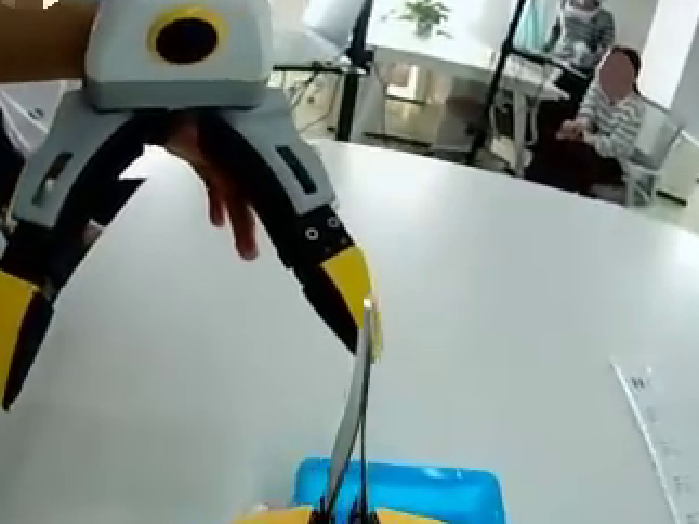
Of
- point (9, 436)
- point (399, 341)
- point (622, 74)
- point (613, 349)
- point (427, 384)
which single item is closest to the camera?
point (9, 436)

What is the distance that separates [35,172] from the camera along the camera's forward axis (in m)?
0.15

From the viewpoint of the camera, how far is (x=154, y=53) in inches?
5.70

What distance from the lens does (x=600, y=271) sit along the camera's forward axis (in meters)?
0.58

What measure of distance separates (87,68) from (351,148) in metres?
0.64

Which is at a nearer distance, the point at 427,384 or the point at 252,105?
the point at 252,105

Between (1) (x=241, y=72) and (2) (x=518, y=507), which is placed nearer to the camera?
(1) (x=241, y=72)

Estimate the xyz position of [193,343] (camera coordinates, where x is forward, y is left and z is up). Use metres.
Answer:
(0.360, 0.130, -0.066)

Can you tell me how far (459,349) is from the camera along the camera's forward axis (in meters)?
0.41

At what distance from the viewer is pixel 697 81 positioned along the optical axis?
290.6 cm

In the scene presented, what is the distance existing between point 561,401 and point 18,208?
42.3cm

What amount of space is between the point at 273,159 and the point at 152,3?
86 millimetres

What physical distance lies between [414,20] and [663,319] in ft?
9.28

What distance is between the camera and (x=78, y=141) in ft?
0.52

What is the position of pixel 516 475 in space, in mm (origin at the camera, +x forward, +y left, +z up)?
(304, -128, -160)

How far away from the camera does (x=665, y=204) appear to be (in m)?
3.04

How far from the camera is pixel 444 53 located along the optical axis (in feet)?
7.10

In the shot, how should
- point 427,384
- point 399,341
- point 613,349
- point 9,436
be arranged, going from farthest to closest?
point 613,349 > point 399,341 > point 427,384 > point 9,436

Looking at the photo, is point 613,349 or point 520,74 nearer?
point 613,349

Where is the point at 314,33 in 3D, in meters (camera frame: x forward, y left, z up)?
(0.882, 0.072, 0.485)

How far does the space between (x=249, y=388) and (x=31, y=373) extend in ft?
0.61

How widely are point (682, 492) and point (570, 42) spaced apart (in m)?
2.04

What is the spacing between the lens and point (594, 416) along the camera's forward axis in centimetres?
36.2
